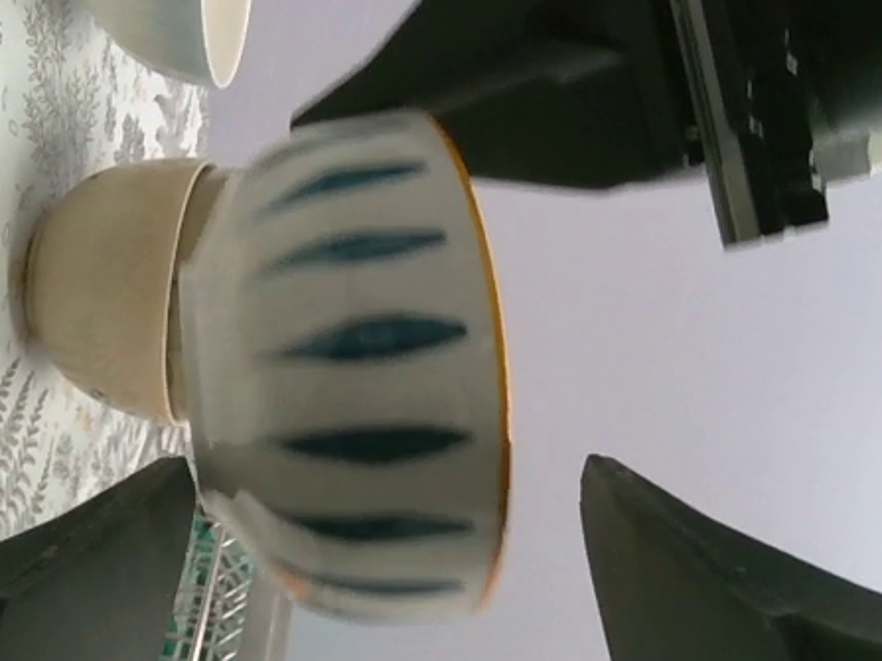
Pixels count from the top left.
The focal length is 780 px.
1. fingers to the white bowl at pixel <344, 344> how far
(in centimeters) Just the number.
3.8
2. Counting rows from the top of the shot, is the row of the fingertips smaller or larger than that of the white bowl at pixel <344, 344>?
larger
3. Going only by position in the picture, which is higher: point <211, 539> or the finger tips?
the finger tips
